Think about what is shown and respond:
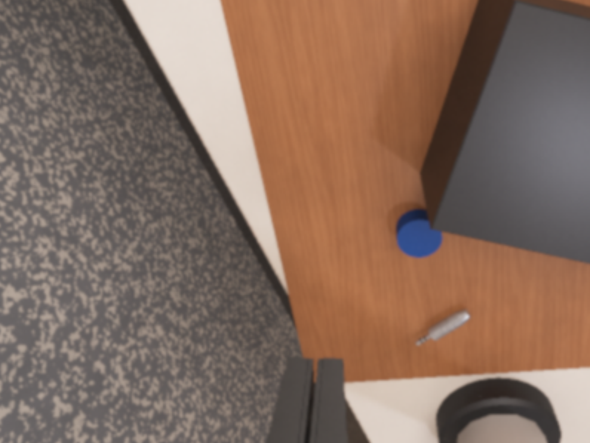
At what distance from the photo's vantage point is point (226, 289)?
962 mm

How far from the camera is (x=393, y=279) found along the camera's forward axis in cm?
35.1

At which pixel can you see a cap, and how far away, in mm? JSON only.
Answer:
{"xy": [417, 234], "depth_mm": 314}

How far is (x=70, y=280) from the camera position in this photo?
2.065 ft

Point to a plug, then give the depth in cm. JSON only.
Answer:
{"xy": [445, 326], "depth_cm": 35.6}

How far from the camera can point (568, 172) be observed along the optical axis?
0.230 m

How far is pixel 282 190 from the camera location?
0.324 metres
